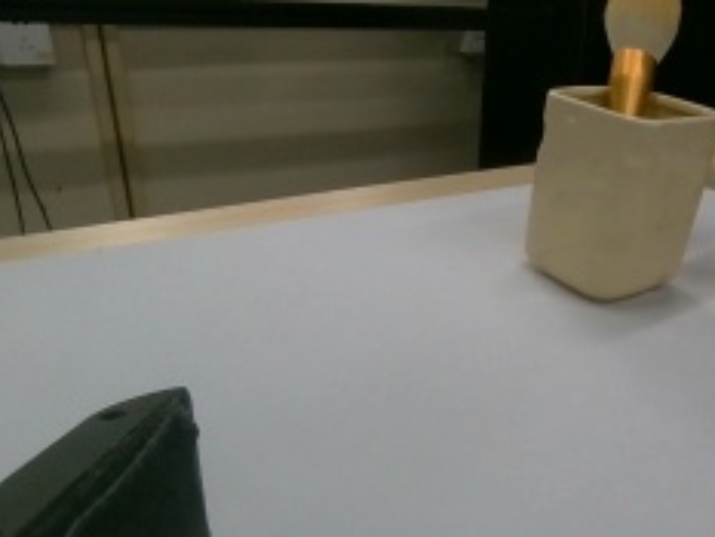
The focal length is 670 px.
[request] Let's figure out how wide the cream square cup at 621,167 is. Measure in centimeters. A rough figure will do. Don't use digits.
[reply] Ten centimetres.
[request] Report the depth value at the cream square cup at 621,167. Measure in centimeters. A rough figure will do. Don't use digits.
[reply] Thirty-six centimetres.
